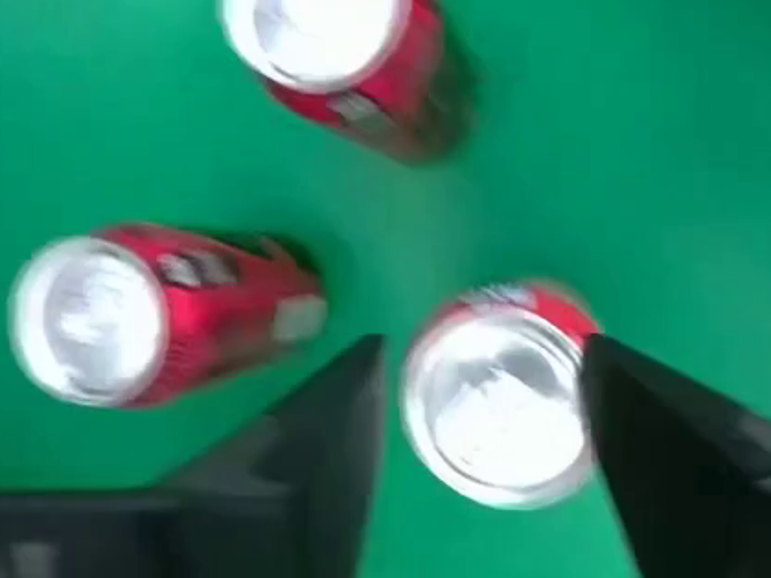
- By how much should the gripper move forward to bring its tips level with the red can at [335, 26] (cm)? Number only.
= 8.9
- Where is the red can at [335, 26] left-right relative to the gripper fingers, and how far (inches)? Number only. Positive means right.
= -1.6
